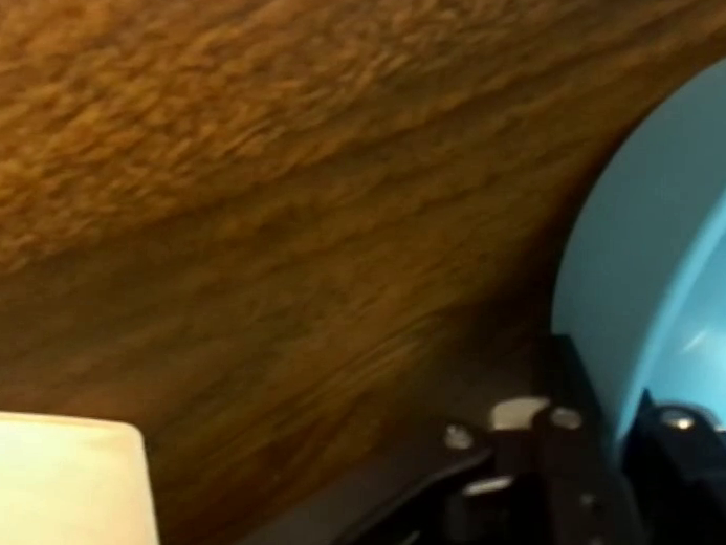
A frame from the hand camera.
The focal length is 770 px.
From the lens, the surface at (355, 277) is about seven inches away.
The surface at (105, 149) lies at roughly six inches from the camera.
Of the surface at (155, 79) and the surface at (206, 539), nearest the camera position is the surface at (155, 79).
Taking depth into account, the surface at (355, 277) and the surface at (537, 114) are two inches apart.
From the lens, the surface at (213, 498) is about seven inches away.
The surface at (184, 327) sits six inches from the camera.
The camera depth at the surface at (537, 114) is seven inches.
